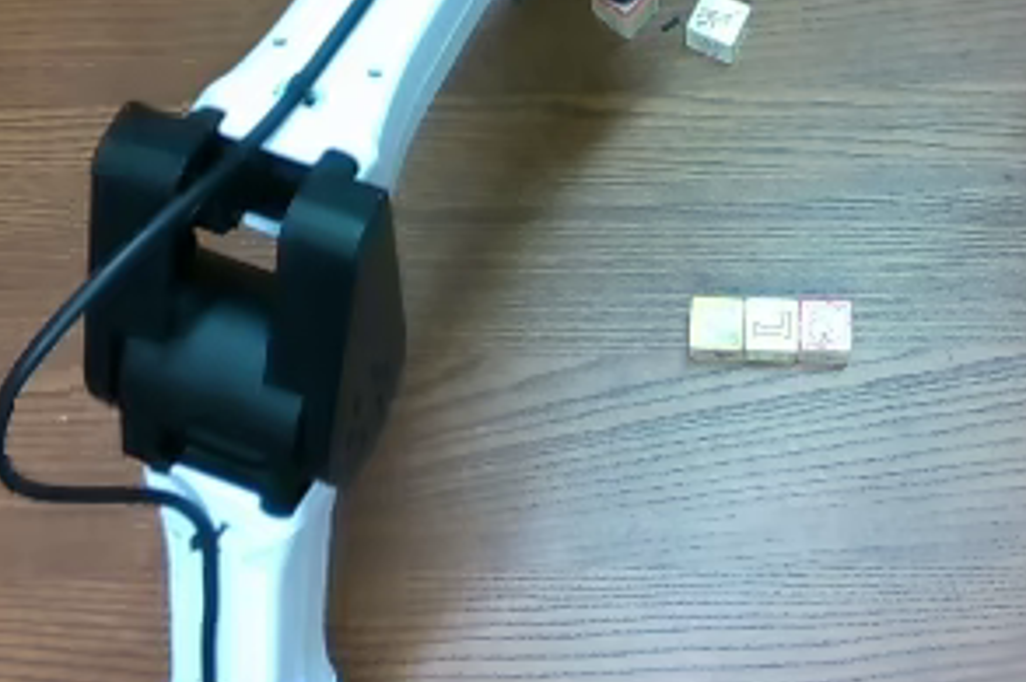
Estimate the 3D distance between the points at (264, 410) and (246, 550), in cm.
8.0
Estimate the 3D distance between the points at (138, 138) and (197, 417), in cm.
10.0
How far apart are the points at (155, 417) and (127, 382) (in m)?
0.018
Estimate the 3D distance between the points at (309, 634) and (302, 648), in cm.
0.7
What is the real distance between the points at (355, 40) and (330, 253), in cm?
8.0
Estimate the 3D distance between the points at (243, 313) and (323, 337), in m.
0.045
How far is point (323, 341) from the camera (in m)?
0.500
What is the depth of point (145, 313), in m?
0.517
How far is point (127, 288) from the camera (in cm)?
51.5
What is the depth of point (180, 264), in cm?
54.2
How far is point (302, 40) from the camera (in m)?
0.529
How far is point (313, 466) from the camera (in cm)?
52.5
